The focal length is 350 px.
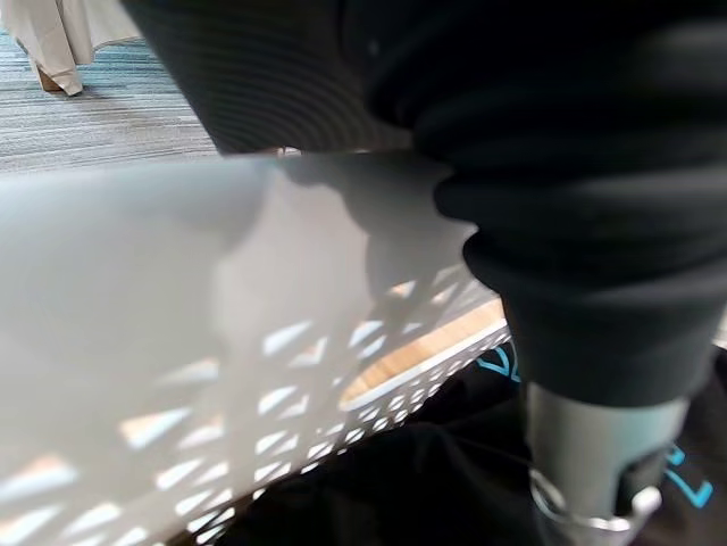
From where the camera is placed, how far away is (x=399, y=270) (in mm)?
87

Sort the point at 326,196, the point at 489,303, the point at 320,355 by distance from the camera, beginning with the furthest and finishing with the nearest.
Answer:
the point at 489,303
the point at 320,355
the point at 326,196

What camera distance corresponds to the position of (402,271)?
89 millimetres

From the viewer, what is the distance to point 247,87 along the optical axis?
89 millimetres

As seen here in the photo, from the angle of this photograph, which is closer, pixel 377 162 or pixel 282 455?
pixel 377 162

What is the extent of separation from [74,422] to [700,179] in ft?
0.36

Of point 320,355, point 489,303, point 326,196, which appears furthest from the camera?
point 489,303

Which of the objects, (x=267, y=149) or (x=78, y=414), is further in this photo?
(x=267, y=149)

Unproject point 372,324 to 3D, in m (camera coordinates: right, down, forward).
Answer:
(0.000, 0.009, 0.097)

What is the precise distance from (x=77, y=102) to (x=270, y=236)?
108.2 centimetres

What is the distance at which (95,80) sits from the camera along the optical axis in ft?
2.82

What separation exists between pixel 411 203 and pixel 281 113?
0.157 feet

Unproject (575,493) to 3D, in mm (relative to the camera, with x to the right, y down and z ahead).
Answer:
(47, 46, 82)

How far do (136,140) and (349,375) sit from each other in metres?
0.97

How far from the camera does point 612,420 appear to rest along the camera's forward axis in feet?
0.22

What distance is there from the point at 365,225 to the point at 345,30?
0.03m

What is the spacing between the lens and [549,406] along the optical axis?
0.248 ft

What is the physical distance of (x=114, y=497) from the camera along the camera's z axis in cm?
9.6

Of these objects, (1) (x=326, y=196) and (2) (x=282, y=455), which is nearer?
(1) (x=326, y=196)

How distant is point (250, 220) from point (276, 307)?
0.071 ft

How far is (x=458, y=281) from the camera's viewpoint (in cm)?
10.5

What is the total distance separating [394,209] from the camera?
73 mm

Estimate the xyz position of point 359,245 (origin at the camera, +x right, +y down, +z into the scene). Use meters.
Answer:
(-0.002, -0.010, 0.076)
